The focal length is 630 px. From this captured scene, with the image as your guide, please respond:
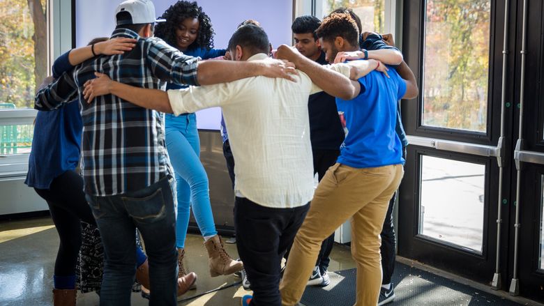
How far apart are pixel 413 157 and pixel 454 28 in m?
0.85

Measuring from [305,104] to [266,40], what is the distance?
297mm

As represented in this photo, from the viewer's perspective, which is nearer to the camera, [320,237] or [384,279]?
[320,237]

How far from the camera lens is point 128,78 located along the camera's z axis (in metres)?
2.29

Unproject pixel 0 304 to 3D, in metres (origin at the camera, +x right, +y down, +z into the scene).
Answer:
(-1.43, 0.80, 3.30)

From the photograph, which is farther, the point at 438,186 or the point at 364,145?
the point at 438,186

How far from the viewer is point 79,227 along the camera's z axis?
3.01 metres

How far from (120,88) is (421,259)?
2550mm

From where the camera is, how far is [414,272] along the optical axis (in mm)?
3877

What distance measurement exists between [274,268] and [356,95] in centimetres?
78

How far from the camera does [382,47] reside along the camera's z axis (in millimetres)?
3039

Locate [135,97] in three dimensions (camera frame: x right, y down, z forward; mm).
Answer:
(-486, -196, 2232)

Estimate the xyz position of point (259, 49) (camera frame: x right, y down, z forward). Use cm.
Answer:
(-5, -39, 236)

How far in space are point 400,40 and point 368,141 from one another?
5.25 feet

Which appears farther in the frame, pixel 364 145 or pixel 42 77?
pixel 42 77

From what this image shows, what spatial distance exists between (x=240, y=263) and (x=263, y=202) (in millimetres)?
1268

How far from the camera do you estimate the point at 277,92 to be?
2.22 metres

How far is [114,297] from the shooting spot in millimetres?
2428

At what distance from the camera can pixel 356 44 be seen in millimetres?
2811

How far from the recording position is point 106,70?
7.55 feet

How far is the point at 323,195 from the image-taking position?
2725 millimetres

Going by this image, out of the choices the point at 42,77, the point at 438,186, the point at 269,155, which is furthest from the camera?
the point at 42,77

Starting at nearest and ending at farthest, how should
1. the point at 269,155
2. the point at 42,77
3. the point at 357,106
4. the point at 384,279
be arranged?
the point at 269,155, the point at 357,106, the point at 384,279, the point at 42,77
